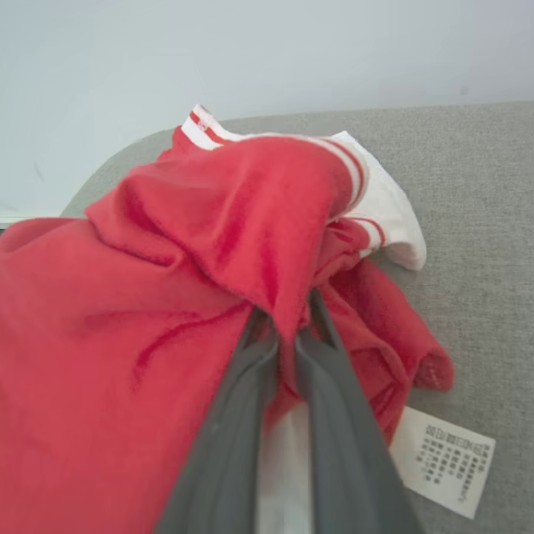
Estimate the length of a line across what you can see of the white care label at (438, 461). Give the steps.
True size ≈ 2.5 cm
Edge pixels: (425, 498), (453, 424)
Size in the image = √((453 − 425)² + (498 − 424)²) = 79 px
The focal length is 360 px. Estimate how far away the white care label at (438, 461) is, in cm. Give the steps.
Depth = focal length × true size / size in the image = 360 × 2.5 / 79 = 11.4 cm
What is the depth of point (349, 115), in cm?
22.1
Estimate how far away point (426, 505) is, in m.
0.109
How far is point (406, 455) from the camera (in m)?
0.117
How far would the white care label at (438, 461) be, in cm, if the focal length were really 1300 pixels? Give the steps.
Depth = focal length × true size / size in the image = 1300 × 2.5 / 79 = 41.1 cm
